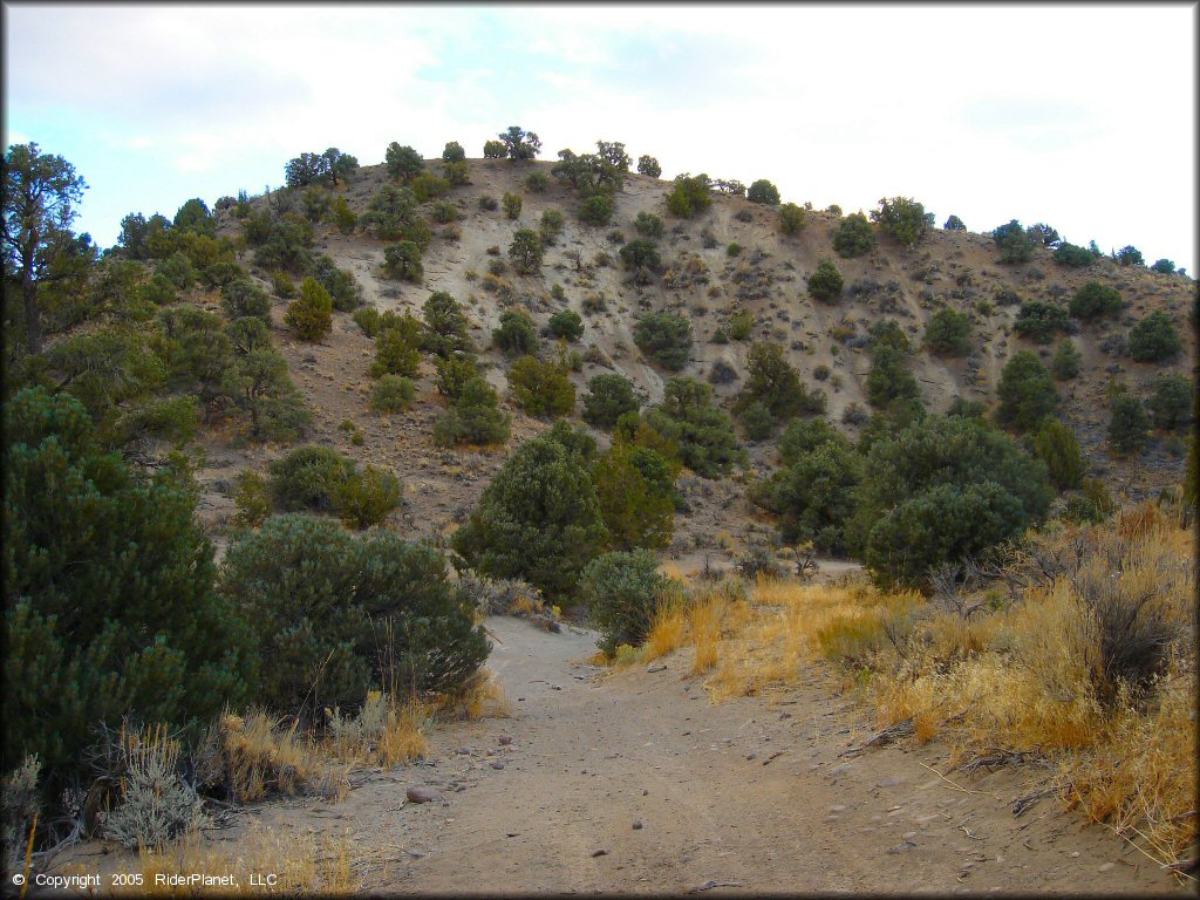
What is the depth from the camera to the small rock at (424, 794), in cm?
543.8
